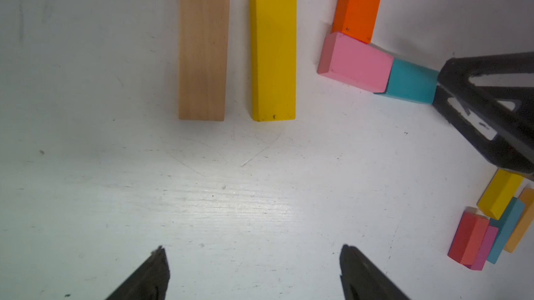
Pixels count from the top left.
Question: Say whether I should move up or down, in my camera's view, to point at the pink block at (354, 63).
Answer: up

Question: Estimate how much forward motion is left before the fingertips draw even with the pink block at (354, 63). (Unit: centimeters)
Answer: roughly 10.1 cm

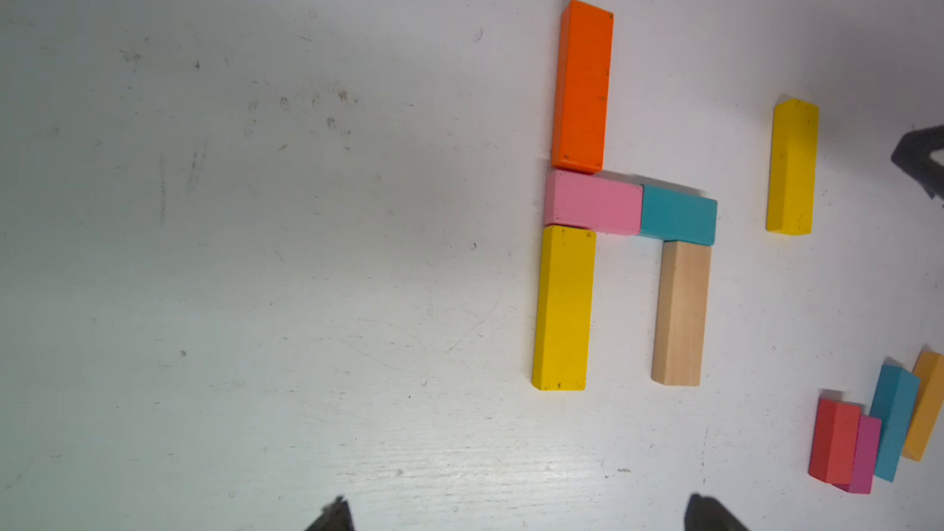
Question: Say whether I should move up or down, in my camera's view, to point at the orange block at (587, 22).
Answer: up

Question: Estimate how much forward motion is left before the fingertips draw even with the yellow block at (567, 243). (Unit: centimeters)
Answer: roughly 15.5 cm

